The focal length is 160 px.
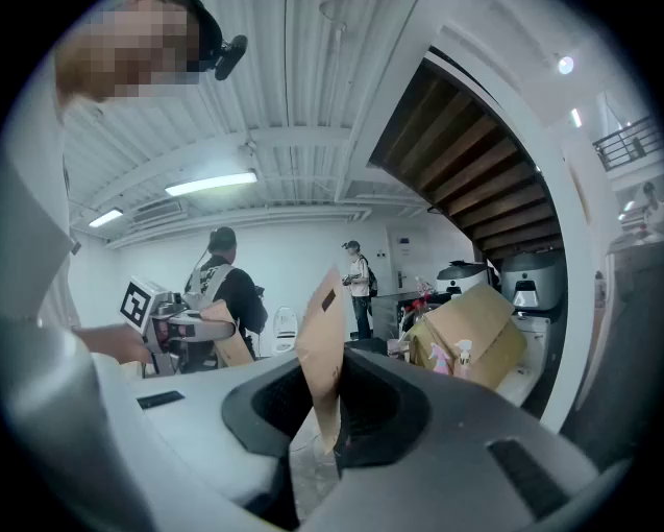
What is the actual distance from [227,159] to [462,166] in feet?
8.544

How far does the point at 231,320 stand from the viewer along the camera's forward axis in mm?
223

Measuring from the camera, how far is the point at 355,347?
1.041 meters

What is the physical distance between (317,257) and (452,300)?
2.377 meters

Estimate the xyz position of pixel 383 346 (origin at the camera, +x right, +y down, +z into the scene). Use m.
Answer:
(0.362, 0.571, 1.006)

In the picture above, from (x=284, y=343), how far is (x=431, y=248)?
11.861 ft

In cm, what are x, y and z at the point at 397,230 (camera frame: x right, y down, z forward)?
(141.9, -78.2, 320.6)

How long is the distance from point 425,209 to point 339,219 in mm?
1816

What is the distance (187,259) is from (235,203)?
56.82 inches

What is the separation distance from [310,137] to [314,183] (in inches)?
39.06

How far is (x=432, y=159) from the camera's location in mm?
1374

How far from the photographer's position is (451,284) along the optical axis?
54.28 inches

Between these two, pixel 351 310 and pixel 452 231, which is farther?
pixel 452 231

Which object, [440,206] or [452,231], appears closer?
[440,206]

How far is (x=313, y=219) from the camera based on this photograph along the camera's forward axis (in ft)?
9.088

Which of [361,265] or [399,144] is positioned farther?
[361,265]

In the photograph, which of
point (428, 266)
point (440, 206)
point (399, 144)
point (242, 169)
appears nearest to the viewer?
point (399, 144)

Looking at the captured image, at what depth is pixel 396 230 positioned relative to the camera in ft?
10.510

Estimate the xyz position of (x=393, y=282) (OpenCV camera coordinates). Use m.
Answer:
(1.235, 0.323, 3.016)

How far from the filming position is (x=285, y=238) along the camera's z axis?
2.764 meters

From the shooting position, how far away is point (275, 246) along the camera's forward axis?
2.717 meters

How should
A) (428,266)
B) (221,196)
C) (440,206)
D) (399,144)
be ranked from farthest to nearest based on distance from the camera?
(428,266) → (221,196) → (440,206) → (399,144)

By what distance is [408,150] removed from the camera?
145.5cm
